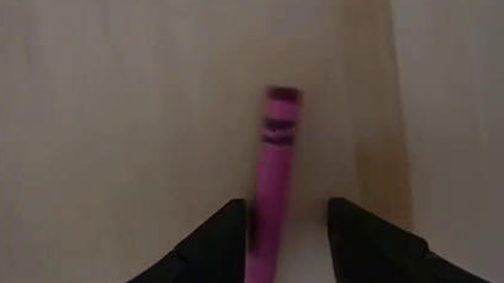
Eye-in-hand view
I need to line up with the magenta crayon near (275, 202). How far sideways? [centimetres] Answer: left: 0.6
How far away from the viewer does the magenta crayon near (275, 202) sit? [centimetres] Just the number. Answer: 10.5
